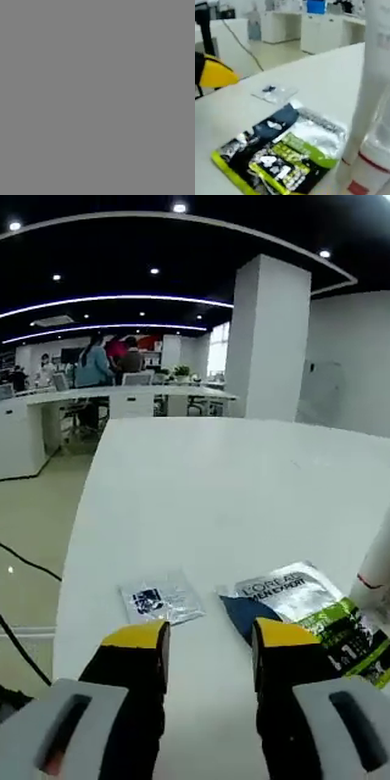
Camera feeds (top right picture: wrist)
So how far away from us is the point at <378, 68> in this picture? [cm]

About 9.2 cm

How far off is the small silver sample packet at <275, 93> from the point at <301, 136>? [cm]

About 12.2 cm

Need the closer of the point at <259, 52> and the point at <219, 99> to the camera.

The point at <219, 99>

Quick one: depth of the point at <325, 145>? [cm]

About 19.9 cm

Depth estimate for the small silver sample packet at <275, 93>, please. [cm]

About 30.8 cm

